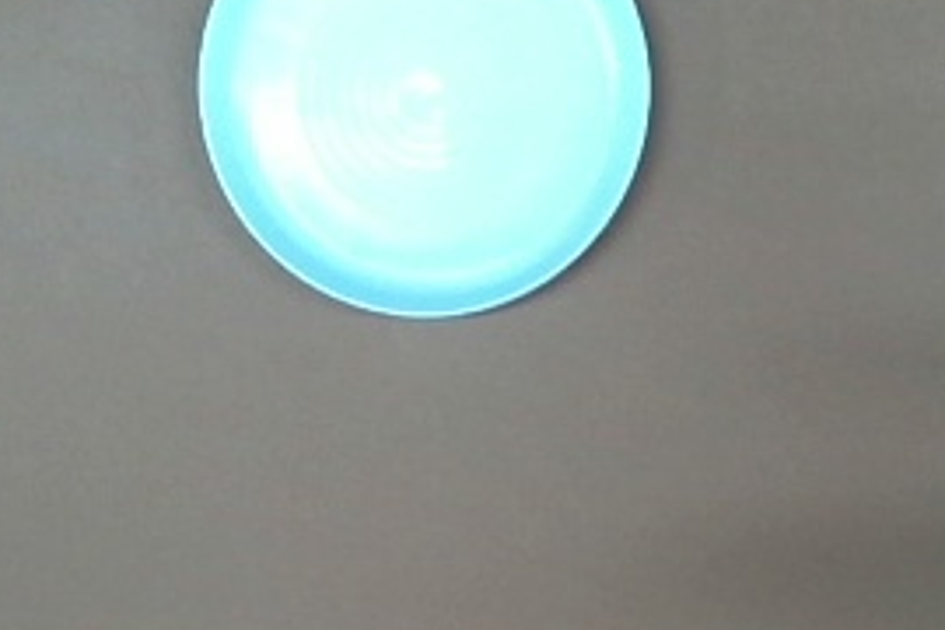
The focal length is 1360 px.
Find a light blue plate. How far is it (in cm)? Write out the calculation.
Location: (421, 43)
Endpoints: (201, 87), (649, 87)
Apparent span = 649 − 201 = 448 px
Actual span ≈ 18.5 cm
Distance = focal length × actual span ÷ apparent span = 1360 × 18.5 ÷ 448 = 56.2 cm
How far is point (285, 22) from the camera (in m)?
0.565
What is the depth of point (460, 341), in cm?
58.8
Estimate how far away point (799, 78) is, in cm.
57.0
